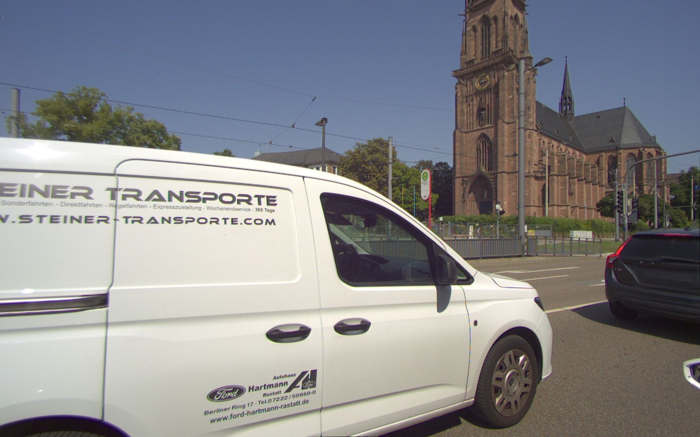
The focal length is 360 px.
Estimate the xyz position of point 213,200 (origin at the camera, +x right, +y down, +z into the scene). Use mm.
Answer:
(-663, -94, 1708)

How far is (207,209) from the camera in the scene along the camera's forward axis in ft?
5.75

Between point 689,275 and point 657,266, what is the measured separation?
0.37m

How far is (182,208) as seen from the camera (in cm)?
169

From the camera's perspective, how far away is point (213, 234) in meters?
1.63

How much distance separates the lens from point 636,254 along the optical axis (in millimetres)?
5187

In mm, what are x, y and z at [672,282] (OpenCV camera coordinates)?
(4257, 778, 4772)

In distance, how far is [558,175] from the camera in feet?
229

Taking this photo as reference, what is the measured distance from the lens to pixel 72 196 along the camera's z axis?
4.83ft

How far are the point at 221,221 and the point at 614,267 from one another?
6.00 meters

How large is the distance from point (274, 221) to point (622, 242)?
18.8 feet

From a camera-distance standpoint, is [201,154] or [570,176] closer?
[201,154]

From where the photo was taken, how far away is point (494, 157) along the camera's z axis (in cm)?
6883

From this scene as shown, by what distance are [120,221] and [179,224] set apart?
0.76 feet

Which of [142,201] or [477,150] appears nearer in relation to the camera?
[142,201]

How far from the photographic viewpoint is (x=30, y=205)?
141 centimetres

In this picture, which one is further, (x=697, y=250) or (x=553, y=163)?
(x=553, y=163)

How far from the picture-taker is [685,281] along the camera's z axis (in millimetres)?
4680

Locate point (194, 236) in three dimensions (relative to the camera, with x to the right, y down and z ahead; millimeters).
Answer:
(-704, 64, 1592)

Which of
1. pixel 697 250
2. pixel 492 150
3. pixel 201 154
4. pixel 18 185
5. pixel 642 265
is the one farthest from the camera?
pixel 492 150

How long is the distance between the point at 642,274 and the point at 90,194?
6.32 m

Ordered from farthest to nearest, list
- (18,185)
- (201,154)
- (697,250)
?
(697,250), (201,154), (18,185)

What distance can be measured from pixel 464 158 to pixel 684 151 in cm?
5539
